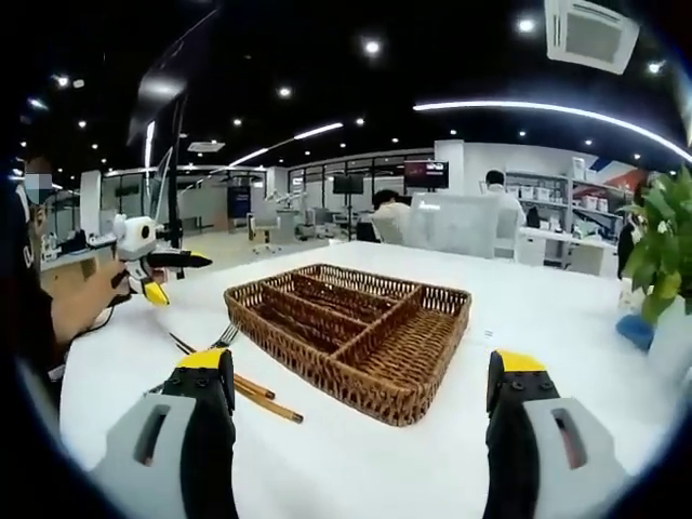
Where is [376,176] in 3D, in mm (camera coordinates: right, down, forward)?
(500, -1913, 5641)

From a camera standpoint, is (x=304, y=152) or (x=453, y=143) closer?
(x=453, y=143)

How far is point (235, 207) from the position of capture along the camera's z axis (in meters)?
5.22

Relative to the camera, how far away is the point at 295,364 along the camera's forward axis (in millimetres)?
235

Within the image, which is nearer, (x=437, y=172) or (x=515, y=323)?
(x=515, y=323)

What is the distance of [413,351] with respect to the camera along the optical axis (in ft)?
0.89

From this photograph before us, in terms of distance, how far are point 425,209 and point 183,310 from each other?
1055 mm

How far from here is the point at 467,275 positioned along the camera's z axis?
2.056 ft

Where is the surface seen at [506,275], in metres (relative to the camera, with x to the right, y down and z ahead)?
(0.476, 0.076, 0.618)

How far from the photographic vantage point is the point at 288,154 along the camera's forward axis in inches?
215.99

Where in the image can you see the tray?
[351,335]

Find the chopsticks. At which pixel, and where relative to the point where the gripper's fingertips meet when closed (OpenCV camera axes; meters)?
[254, 395], offset (-0.122, 0.099, 0.065)

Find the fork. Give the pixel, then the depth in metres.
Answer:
(224, 337), 0.291 metres

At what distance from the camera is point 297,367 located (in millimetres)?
233

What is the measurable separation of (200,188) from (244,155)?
4.717ft

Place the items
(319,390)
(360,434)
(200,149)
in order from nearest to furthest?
(360,434) → (319,390) → (200,149)

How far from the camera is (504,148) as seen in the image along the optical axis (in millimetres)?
3830

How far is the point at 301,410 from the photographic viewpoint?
0.622 feet

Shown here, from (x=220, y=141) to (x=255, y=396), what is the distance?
574.1 centimetres

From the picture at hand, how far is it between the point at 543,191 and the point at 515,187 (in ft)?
2.18
